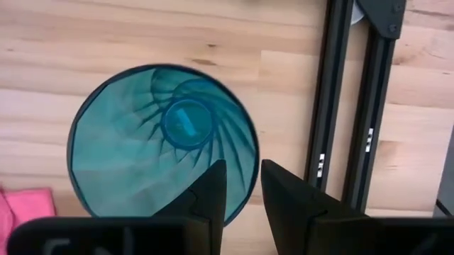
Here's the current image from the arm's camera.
From the look of it, the pink cloth @ (x=25, y=205) is 25.6 cm from the camera.
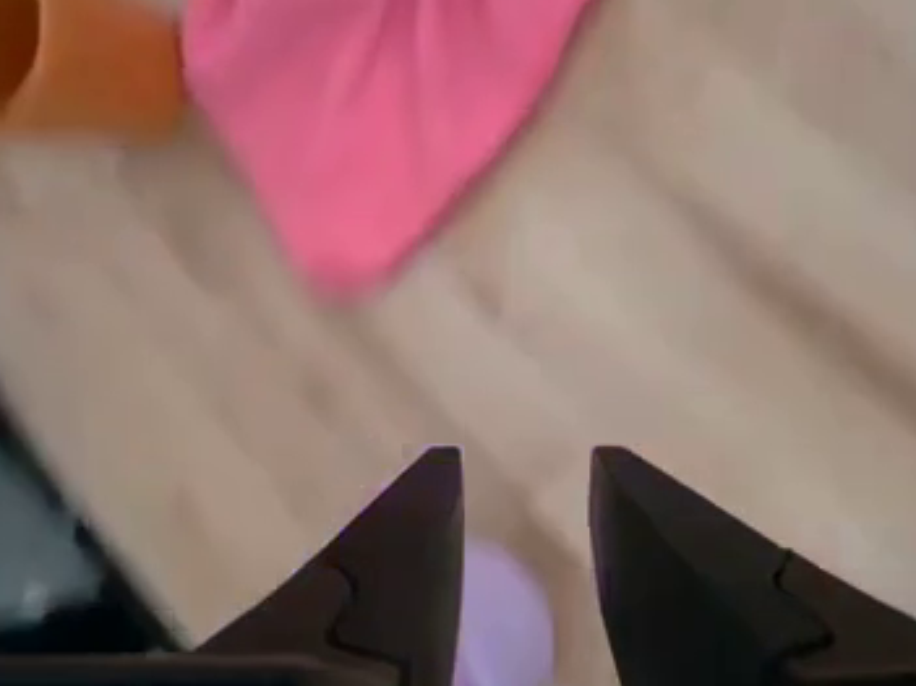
From the look of it, the orange mug is 39.1 cm from the camera.
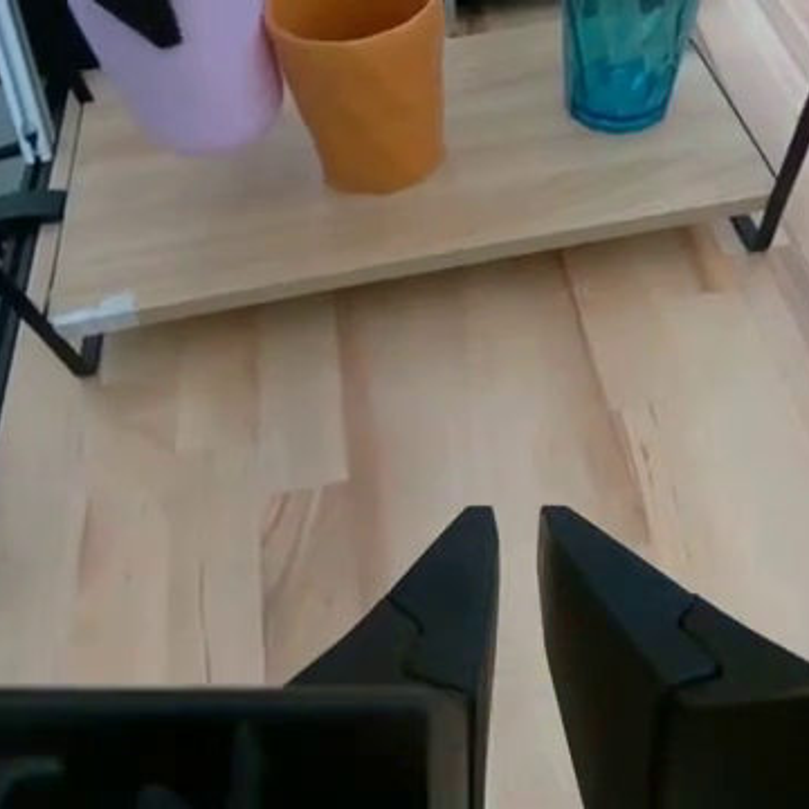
From the look of it, the orange mug is 32.7 cm from the camera.
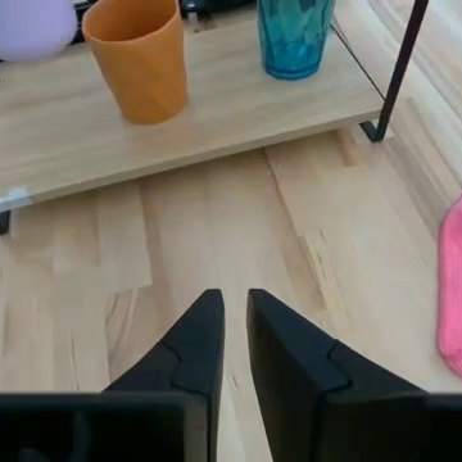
From the look of it, the orange mug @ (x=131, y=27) is 38.6 cm from the camera.
